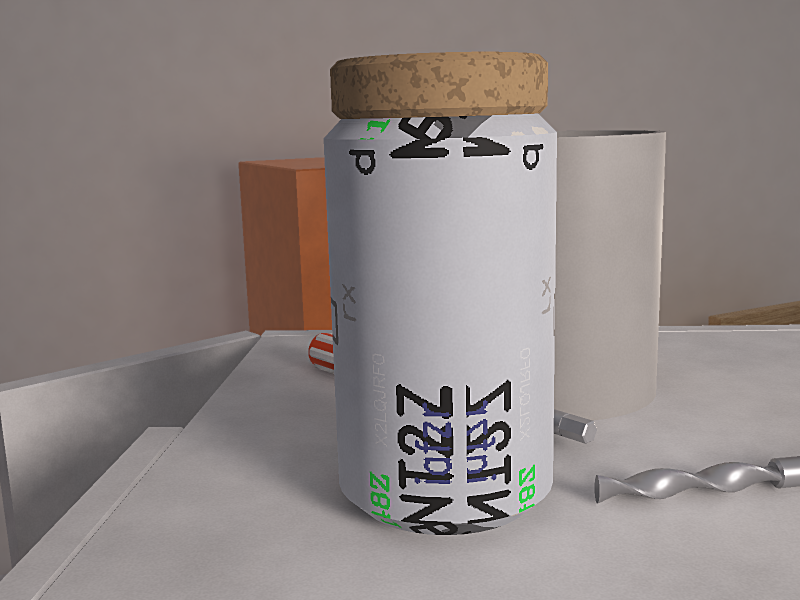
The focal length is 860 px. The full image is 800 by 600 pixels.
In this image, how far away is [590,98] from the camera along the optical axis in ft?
10.42

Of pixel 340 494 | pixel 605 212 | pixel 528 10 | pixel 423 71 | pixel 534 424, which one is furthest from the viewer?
pixel 528 10

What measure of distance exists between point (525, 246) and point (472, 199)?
0.066 ft

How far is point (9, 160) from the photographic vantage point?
275.7 centimetres

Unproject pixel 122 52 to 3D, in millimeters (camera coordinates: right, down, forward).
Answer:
(-894, -797, 2771)

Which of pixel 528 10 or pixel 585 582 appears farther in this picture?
pixel 528 10

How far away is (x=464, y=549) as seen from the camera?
0.740 feet

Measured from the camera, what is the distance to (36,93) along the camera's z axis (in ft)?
8.98

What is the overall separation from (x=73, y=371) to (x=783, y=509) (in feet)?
0.99

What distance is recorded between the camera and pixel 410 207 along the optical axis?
0.687ft

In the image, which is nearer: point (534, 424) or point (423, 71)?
point (423, 71)

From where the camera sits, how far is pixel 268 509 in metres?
0.25

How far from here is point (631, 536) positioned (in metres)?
0.23

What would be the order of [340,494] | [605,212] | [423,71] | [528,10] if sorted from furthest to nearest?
[528,10], [605,212], [340,494], [423,71]

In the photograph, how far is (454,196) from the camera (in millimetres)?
208

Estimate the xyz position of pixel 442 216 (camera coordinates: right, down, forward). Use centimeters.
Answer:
(1.0, -2.0, 20.9)

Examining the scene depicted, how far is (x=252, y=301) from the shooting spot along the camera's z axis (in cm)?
246.3

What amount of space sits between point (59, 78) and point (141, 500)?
9.145 feet

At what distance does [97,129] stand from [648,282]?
9.059ft

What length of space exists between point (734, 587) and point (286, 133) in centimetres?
285.1

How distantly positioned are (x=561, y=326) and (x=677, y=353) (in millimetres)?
115

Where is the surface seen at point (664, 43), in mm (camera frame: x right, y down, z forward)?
(984, -954, 3200)

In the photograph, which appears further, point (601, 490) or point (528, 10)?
point (528, 10)
